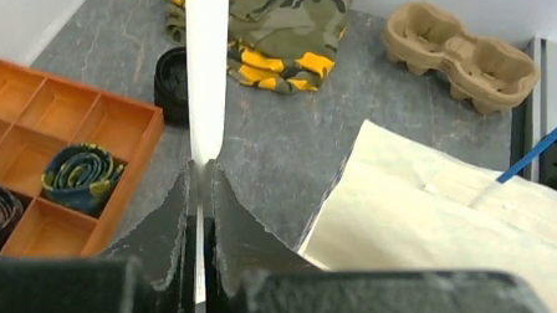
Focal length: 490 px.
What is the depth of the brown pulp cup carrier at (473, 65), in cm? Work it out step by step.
True size ≈ 21.3 cm
Opposite edges: (388, 19), (526, 95)
Size in pixels = √((526 − 388)² + (95 − 19)²) = 158 px
Distance from the camera = focal length × true size ÷ size in pixels = 490 × 21.3 ÷ 158 = 66.1 cm
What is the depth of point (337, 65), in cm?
76.2
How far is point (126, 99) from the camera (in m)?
0.659
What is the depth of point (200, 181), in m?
0.124
